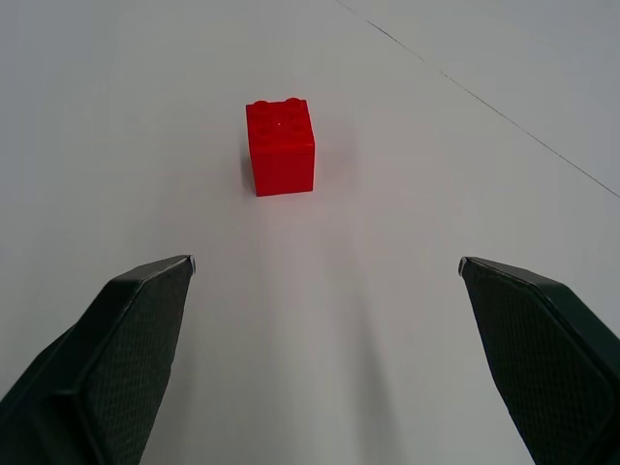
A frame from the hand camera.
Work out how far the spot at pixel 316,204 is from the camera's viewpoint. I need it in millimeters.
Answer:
212 mm
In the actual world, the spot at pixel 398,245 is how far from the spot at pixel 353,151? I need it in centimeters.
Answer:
6.9 cm
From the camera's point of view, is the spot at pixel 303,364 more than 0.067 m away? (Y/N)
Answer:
Y
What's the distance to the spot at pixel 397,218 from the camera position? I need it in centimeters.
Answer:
20.6 cm
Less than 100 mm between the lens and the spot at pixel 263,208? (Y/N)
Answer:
N
